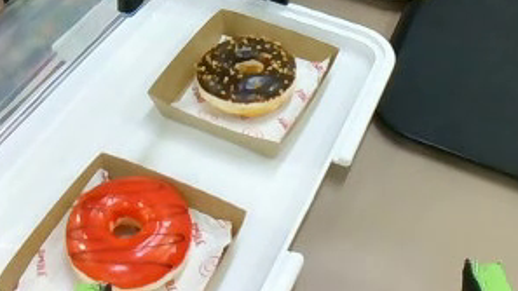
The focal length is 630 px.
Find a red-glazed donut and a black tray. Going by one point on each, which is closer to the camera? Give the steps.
Red-glazed donut: pixel (128, 236), depth ≈ 45.4 cm
Black tray: pixel (504, 81), depth ≈ 64.3 cm
Comparison: 45.4 < 64.3
Closer: red-glazed donut
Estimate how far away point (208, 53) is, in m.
0.597
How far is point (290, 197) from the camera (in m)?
0.512
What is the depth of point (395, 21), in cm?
70.2
